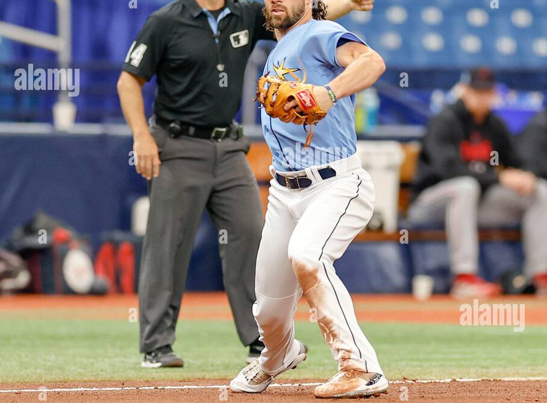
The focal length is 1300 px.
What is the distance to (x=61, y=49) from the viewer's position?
15.1m

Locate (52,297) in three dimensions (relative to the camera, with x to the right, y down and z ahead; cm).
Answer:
(-211, 92, 1245)

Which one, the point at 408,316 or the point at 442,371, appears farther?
the point at 408,316

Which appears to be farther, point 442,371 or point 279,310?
point 442,371

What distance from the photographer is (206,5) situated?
287 inches

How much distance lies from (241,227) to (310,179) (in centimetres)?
167

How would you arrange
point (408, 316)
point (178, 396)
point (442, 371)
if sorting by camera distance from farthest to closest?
point (408, 316), point (442, 371), point (178, 396)

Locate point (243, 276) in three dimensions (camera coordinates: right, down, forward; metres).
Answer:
(-0.17, 0.42, 7.26)

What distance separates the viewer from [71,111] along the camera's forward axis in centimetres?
1345

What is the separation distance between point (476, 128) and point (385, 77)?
121 inches

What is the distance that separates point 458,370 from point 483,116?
586cm

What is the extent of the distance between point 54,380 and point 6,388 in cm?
38

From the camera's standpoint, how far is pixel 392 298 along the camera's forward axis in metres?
12.4

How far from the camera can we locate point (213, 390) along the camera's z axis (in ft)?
19.7

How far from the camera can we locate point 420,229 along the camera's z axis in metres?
12.8

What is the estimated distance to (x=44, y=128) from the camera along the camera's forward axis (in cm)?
1325

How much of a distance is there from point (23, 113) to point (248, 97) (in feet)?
7.93

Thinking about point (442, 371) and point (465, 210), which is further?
point (465, 210)

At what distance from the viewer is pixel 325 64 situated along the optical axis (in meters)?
5.67

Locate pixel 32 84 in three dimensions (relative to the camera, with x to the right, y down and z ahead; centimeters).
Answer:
(-262, -127, 1419)

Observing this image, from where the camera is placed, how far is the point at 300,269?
18.0 feet

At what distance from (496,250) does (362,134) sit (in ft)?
6.12

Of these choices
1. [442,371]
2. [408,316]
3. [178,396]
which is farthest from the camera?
[408,316]
